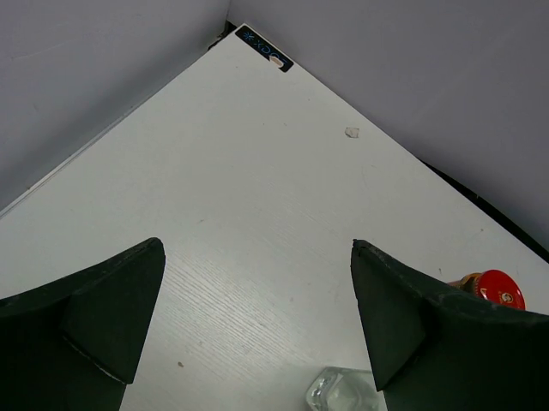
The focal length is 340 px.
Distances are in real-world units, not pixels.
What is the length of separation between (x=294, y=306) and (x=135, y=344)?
1.092ft

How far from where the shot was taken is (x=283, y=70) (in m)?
0.579

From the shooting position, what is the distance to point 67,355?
77 mm

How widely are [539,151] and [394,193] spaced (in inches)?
8.95

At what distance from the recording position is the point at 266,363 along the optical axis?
39.4cm

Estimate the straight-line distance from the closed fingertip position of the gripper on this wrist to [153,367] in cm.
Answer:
28.2

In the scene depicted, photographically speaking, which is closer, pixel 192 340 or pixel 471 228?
pixel 192 340

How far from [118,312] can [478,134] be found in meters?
0.613

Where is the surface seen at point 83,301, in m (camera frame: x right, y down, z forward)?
(-0.046, 0.023, 0.084)

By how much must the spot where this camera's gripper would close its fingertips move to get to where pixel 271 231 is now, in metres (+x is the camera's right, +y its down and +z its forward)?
(0.010, 0.014, 0.310)

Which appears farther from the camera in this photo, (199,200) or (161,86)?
(161,86)

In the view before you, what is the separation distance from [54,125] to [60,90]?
1.90 inches

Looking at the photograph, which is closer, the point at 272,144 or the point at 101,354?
the point at 101,354

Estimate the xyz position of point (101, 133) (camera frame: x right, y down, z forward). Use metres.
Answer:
(-0.225, -0.102, 0.452)

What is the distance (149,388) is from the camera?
1.142 feet

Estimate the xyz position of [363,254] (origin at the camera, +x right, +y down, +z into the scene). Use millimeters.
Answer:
(37, 18, 132)

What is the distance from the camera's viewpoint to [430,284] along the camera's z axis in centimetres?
9.3

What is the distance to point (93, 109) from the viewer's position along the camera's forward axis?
1.438 feet

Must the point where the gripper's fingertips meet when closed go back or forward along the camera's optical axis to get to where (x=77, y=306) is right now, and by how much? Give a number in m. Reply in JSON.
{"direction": "back", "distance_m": 0.068}

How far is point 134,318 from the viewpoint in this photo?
11.6 cm

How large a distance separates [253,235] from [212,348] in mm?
148

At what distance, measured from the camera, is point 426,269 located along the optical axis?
20.52 inches

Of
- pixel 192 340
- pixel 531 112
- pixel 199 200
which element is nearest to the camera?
pixel 192 340

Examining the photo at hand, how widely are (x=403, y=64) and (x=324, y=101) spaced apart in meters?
0.135

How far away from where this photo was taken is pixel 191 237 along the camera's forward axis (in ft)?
1.382

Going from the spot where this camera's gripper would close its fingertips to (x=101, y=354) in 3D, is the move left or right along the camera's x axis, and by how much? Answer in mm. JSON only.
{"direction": "left", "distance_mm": 41}

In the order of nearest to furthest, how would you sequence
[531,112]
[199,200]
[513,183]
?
[199,200]
[531,112]
[513,183]
